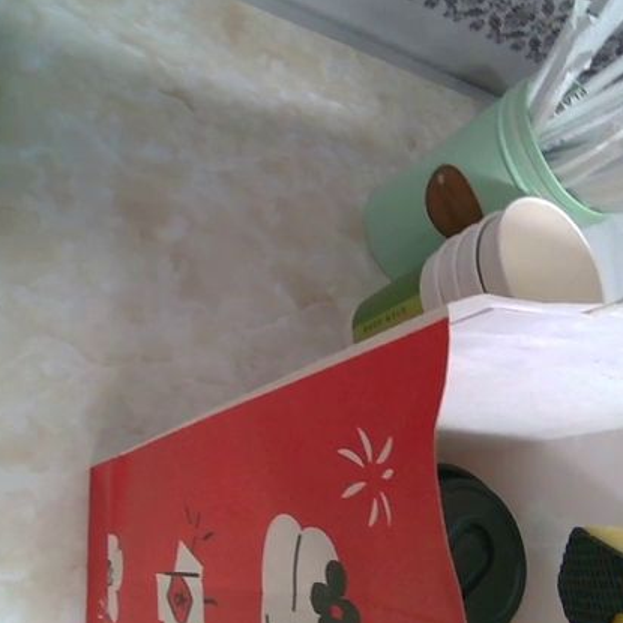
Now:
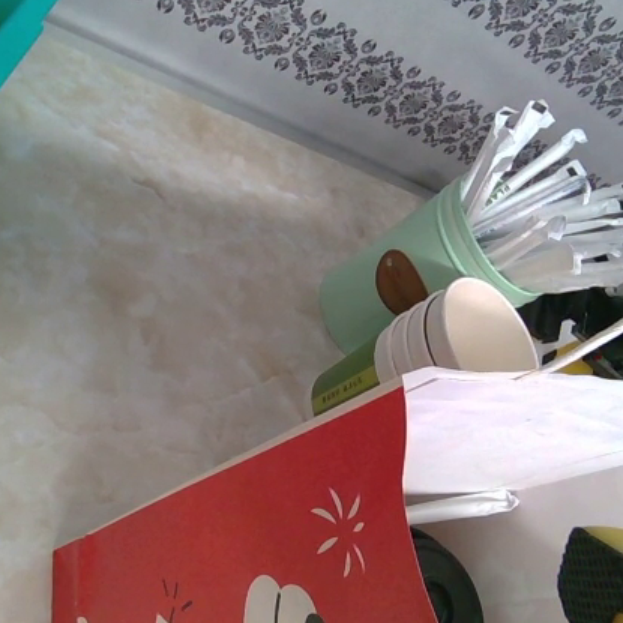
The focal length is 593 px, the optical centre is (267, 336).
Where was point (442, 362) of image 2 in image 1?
[494, 291]
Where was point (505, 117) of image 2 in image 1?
[586, 3]
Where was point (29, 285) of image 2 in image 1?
[51, 210]
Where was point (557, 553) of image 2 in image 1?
[612, 503]
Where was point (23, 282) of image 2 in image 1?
[45, 207]
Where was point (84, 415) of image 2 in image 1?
[113, 345]
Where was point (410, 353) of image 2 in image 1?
[459, 281]
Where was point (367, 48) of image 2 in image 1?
out of view
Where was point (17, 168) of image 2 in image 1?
[34, 81]
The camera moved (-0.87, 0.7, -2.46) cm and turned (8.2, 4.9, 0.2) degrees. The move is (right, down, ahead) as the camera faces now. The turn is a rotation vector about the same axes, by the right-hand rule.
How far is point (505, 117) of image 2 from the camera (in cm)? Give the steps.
Match in image 1: (586, 3)
Lens distortion: small
Corrected for the turn = (586, 3) rotated by (-8.2, -4.9, -0.2) degrees = (505, 116)
Disparity in y = 116 - 117 = -1 px, too small to triangulate
Estimated depth: about 39.9 cm
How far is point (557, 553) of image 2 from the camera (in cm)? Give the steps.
Match in image 1: (612, 503)
Lens distortion: small
Corrected for the turn = (612, 503) rotated by (-8.2, -4.9, -0.2) degrees = (563, 588)
Disparity in y = 588 - 553 = 35 px
Pixels from centre = 588 - 336 = 252 px
Depth = (focal length * move down - pixels from centre * move ahead) / disparity = (593 * 0.7 - 252 * (-2.46)) / 35 = (415.1 - (-619.92)) / 35 = 1035.02 / 35 = 29.6 cm
